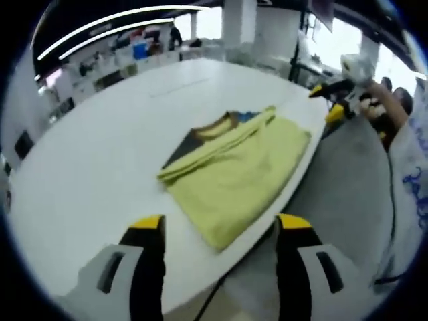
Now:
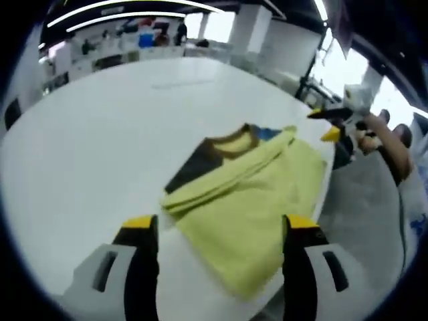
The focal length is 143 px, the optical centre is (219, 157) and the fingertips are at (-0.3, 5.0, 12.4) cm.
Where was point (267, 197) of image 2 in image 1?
[241, 166]
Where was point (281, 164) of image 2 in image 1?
[258, 139]
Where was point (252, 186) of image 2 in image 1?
[227, 158]
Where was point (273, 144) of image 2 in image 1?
[250, 124]
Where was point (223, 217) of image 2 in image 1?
[201, 181]
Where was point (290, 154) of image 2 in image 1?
[267, 130]
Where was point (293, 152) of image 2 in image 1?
[271, 129]
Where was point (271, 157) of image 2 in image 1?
[248, 135]
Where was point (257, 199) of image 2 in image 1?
[231, 168]
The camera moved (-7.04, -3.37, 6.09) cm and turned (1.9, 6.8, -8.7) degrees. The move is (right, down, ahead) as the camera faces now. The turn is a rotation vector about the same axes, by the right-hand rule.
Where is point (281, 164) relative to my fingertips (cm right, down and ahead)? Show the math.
In image 1: (258, 139)
Lens distortion: too large to triangulate
Depth: about 26.3 cm
Right of the camera: about 12.4 cm
Down from the camera: about 1.4 cm
From the fingertips = (right, down, depth) - fingertips = (12.4, 1.4, 26.3) - (-0.3, 5.0, 12.4) = (12.7, -3.6, 13.9) cm
Between the fingers? no
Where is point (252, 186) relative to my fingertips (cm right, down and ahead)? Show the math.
In image 1: (227, 158)
Lens distortion: small
Without the rotation = (227, 158) rotated by (-1.9, -6.8, 8.7) degrees = (209, 163)
Shift in x = 209 - 252 = -43 px
Pixels from centre = 209 - 219 = -10 px
Depth = (focal length * move right - pixels from centre * move ahead) / shift = (143 * (-7.04) - (-10) * 6.09) / (-43) = (-1006.72 - (-60.9)) / (-43) = -945.82 / (-43) = 22.0 cm
Right of the camera: about 5.3 cm
Down from the camera: about 4.6 cm
From the fingertips = (right, down, depth) - fingertips = (5.3, 4.6, 22.0) - (-0.3, 5.0, 12.4) = (5.6, -0.4, 9.6) cm
Between the fingers? no
